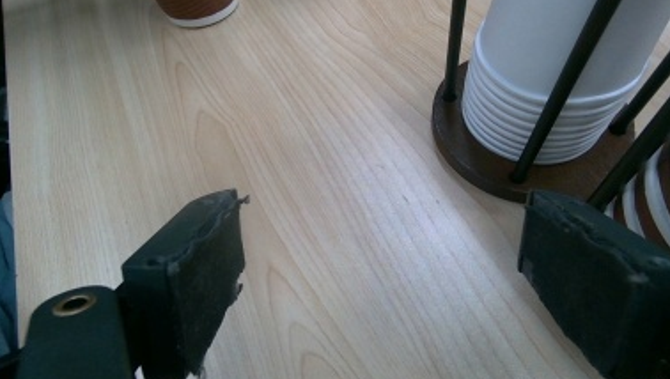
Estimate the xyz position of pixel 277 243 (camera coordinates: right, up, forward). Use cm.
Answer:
(-3.0, -2.9, 20.5)

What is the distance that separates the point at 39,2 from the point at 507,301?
18.07 inches

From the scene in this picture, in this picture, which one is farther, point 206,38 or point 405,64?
point 206,38

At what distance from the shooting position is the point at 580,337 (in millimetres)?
74

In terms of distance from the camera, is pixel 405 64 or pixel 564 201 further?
pixel 405 64

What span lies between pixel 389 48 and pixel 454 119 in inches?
3.41

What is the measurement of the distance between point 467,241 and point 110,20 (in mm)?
342

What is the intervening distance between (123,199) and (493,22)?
0.22 meters

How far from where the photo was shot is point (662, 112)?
0.11 metres

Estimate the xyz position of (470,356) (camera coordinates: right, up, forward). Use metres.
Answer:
(0.059, -0.073, 0.164)

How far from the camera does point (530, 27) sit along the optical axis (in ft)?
0.47

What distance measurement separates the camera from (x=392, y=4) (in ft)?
0.97

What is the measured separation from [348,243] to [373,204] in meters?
0.03

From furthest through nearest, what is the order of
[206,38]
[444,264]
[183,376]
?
1. [206,38]
2. [444,264]
3. [183,376]

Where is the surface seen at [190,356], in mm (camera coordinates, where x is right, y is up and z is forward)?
(-26, -30, 70)

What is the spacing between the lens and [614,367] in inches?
2.59

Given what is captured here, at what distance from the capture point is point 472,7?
284 millimetres

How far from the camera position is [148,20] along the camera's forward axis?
1.078ft

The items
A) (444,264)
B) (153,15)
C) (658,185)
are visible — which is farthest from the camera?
(153,15)

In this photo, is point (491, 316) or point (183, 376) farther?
point (491, 316)

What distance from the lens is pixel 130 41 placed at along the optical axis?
1.037 ft

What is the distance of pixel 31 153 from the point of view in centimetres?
26.6

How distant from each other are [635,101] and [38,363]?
0.775 feet
